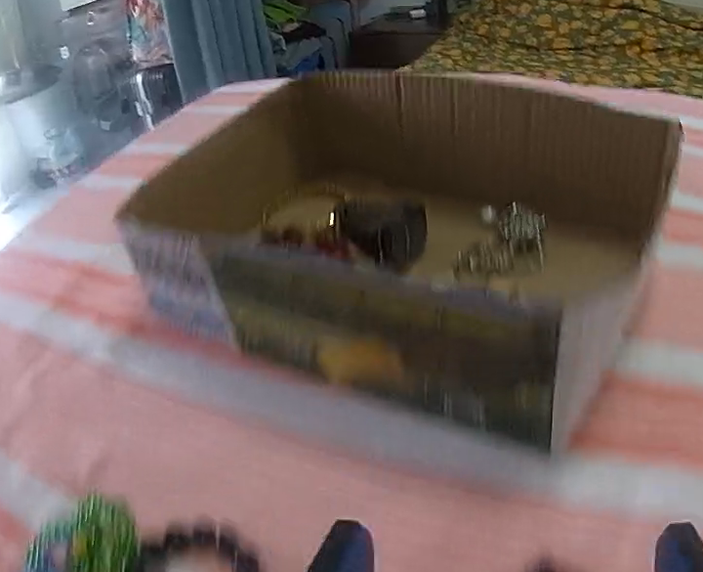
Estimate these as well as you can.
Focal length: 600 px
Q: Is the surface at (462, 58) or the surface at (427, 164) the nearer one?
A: the surface at (427, 164)
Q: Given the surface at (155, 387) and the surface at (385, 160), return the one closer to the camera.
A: the surface at (155, 387)
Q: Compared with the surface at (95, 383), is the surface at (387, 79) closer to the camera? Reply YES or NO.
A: NO
